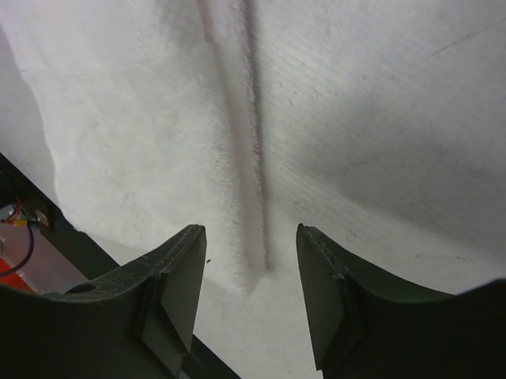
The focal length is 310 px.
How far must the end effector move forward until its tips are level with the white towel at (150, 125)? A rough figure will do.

approximately 8cm

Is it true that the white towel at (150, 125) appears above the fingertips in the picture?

yes

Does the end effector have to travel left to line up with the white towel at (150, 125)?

yes

